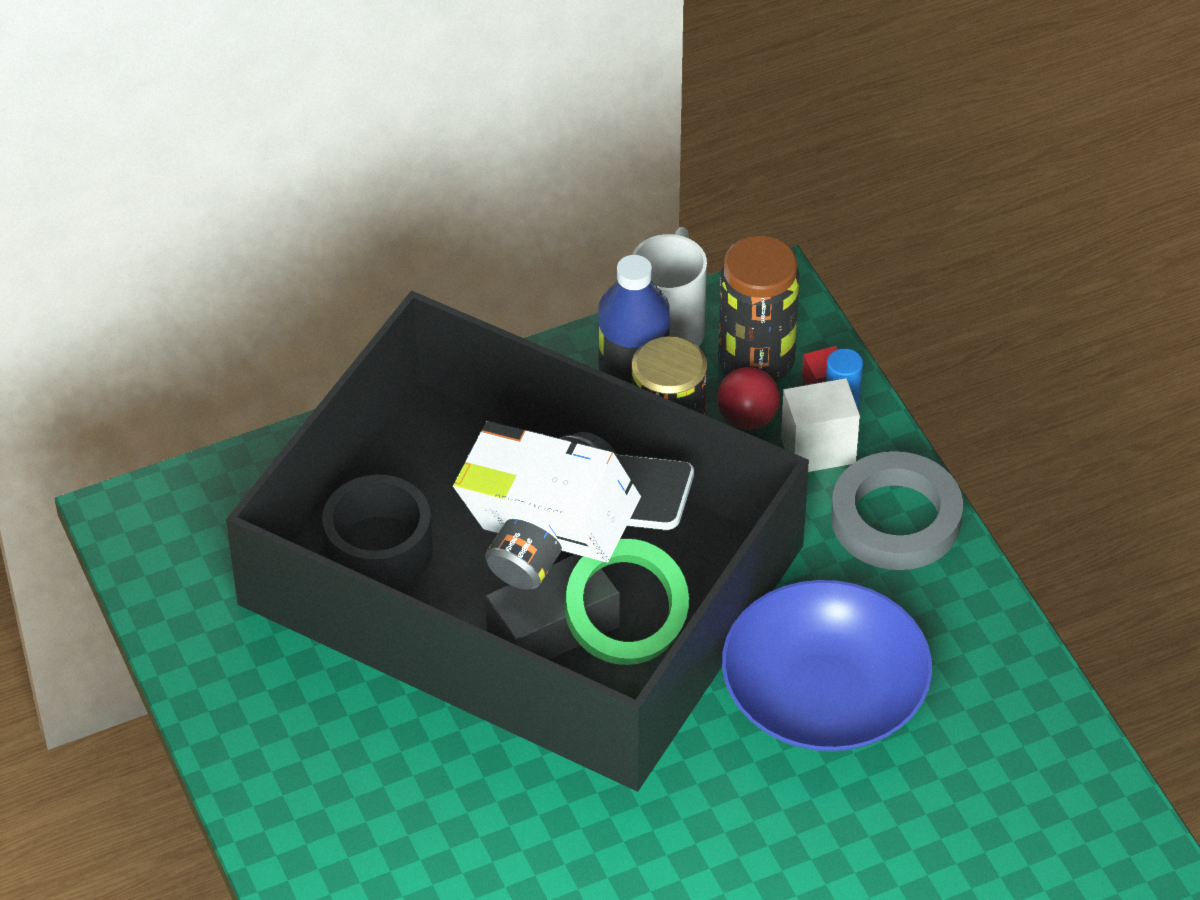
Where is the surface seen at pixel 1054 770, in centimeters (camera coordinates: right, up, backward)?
(38.2, -26.9, -297.0)

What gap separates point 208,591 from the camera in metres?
3.10

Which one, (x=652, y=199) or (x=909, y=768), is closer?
(x=909, y=768)

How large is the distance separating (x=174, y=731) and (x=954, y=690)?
0.67 metres

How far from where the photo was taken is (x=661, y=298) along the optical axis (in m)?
3.13

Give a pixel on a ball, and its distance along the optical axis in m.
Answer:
(748, 398), 3.168 m

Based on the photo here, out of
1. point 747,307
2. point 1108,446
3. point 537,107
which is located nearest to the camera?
point 747,307

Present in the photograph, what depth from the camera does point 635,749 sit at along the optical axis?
9.555 feet

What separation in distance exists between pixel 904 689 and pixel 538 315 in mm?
861

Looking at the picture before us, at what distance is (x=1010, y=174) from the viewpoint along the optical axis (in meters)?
4.46

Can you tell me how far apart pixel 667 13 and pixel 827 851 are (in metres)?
0.95

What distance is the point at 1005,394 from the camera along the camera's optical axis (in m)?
4.23

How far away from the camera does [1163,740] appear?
3.91 metres

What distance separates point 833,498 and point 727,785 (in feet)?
1.01

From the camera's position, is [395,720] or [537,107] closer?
[395,720]

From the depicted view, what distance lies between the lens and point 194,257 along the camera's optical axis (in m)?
3.44

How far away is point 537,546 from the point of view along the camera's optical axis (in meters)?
2.97

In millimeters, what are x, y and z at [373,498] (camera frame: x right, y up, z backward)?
(-200, -43, -3123)
